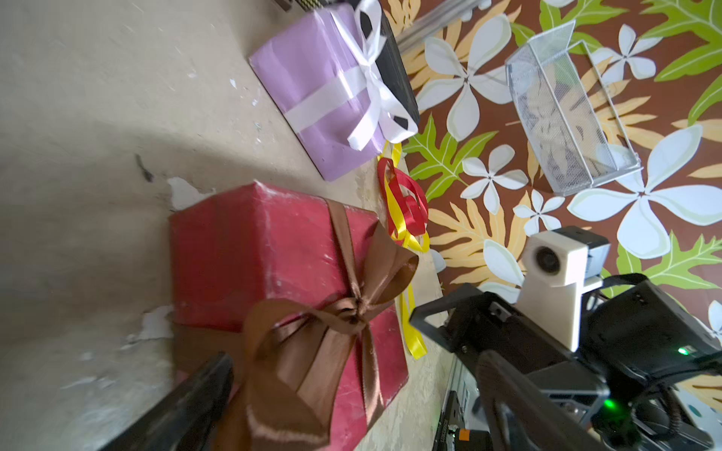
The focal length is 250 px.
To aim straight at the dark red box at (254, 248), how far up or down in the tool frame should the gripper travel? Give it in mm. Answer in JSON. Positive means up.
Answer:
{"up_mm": 29}
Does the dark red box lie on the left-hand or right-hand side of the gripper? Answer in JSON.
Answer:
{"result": "left"}
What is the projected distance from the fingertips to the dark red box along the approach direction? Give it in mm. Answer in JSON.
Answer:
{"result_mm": 33}
